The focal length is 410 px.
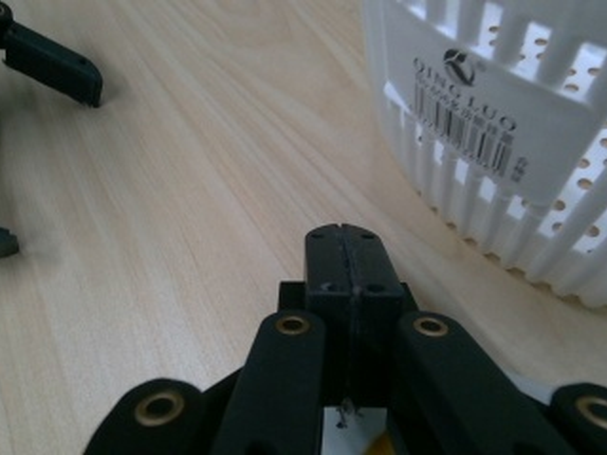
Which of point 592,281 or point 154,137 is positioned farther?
point 154,137

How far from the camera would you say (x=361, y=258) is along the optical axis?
89 millimetres

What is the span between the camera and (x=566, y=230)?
9.1 centimetres

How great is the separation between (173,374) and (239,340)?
24mm

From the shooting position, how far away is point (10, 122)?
0.212 metres

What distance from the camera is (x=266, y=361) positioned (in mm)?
62

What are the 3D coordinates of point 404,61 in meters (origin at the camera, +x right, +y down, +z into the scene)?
(0.023, -0.038, 0.096)

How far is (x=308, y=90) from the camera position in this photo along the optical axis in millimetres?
182

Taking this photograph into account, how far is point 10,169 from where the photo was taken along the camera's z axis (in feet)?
0.640

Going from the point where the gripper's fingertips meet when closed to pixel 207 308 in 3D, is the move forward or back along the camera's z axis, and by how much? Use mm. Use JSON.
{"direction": "forward", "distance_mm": 29}

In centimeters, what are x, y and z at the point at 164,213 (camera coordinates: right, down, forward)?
(-5.6, -0.6, 16.5)

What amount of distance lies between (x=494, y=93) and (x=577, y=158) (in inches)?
0.73

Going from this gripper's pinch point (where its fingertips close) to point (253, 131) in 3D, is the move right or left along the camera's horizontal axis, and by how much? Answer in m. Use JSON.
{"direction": "left", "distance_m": 0.029}

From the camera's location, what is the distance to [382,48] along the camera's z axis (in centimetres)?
10.5

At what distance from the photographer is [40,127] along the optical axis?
0.674 feet

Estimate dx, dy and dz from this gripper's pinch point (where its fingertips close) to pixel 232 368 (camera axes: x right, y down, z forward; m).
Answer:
(-0.030, 0.036, 0.018)

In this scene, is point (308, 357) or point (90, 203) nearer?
point (308, 357)

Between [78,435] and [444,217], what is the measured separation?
0.136 meters

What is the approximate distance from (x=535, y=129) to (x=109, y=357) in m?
0.141

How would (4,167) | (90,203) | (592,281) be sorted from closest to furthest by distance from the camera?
1. (592,281)
2. (90,203)
3. (4,167)

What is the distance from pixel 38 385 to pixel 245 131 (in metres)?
0.123

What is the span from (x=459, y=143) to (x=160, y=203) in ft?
0.393

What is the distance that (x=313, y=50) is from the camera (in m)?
0.193

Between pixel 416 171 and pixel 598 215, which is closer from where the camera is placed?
pixel 598 215

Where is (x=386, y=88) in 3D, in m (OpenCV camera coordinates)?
(0.022, -0.038, 0.111)

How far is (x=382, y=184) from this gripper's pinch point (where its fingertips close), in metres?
0.051

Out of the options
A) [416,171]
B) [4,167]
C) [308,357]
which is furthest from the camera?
[4,167]
